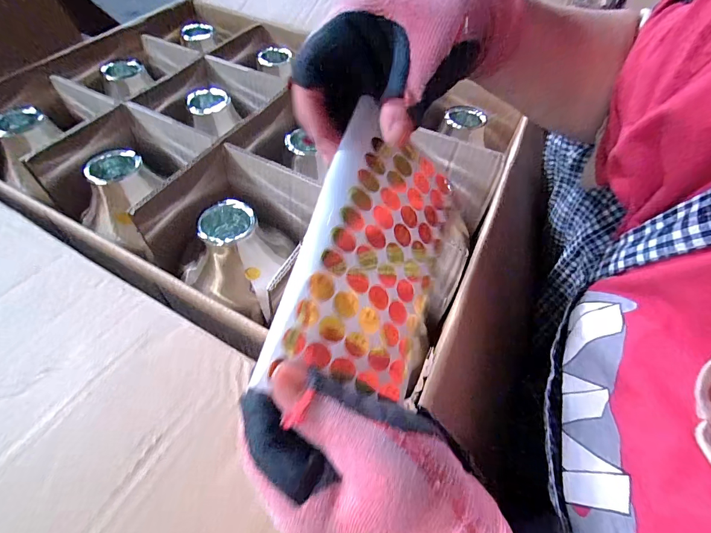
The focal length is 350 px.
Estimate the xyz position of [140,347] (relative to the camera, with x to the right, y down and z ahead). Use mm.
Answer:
(-144, 54, 232)

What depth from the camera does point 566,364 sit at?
250mm

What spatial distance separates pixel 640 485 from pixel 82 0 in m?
0.874

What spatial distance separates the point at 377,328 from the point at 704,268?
162 mm

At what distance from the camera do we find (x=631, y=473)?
171mm

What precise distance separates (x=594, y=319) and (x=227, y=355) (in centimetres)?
24.1

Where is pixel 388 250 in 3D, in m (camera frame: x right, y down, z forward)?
(0.017, -0.008, 0.181)

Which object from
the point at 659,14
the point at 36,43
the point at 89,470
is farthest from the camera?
the point at 36,43

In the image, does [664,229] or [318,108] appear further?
[664,229]

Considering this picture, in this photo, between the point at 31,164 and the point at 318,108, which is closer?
the point at 318,108

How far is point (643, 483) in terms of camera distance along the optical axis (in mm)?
165

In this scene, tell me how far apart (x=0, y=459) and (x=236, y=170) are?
29.4cm

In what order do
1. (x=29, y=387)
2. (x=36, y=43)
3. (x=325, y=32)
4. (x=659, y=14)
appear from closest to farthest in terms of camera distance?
(x=325, y=32), (x=29, y=387), (x=659, y=14), (x=36, y=43)

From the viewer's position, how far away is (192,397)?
0.216 meters

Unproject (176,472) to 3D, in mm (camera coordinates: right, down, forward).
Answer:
(-99, 114, 192)

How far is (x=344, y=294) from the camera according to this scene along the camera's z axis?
0.526ft

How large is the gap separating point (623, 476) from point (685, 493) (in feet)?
0.084

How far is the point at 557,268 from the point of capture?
0.377 metres

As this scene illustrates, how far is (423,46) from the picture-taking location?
0.168 metres

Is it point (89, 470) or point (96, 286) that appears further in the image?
point (96, 286)

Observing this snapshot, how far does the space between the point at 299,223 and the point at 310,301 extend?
24.7 centimetres

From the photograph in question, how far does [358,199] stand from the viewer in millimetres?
173

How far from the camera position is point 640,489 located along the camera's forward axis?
0.543 feet
